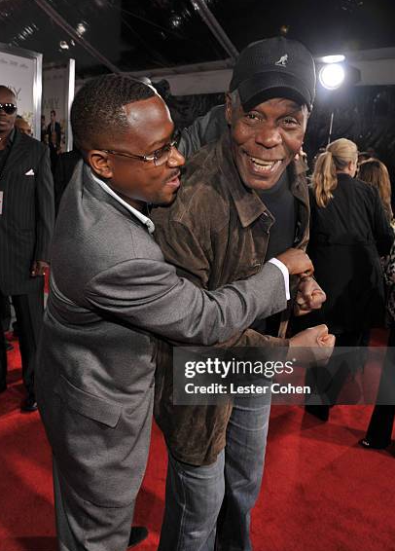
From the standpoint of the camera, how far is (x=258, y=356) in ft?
4.56

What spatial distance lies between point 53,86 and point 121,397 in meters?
5.04

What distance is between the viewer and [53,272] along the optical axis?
1.18 m

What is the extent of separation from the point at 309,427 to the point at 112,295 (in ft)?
7.98

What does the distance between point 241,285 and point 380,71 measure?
20.4ft

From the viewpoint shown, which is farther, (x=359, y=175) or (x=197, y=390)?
(x=359, y=175)

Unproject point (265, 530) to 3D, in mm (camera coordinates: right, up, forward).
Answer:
(307, -1156, 2122)

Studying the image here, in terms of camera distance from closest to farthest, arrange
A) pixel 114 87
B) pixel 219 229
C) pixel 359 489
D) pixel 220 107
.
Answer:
pixel 114 87 < pixel 219 229 < pixel 220 107 < pixel 359 489

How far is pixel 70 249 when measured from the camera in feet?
3.57

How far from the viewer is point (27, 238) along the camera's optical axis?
306cm

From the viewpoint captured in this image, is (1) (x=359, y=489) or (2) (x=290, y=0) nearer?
(1) (x=359, y=489)

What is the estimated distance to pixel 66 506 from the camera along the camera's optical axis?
1.41m

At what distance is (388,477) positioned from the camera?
258 centimetres

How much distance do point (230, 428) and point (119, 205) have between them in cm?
96

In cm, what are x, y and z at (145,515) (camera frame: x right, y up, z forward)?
(-25, -113, 221)

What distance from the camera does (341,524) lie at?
219 centimetres

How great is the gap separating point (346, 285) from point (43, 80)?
14.3ft

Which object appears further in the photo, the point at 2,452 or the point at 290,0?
the point at 290,0

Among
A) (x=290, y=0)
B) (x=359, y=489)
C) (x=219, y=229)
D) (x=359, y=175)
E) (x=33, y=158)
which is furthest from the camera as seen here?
(x=290, y=0)

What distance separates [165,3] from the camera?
20.5 ft

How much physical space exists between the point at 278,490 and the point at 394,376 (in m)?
0.98

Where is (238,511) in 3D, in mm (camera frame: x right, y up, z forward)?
(155, -882, 1747)

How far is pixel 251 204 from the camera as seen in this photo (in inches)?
53.3
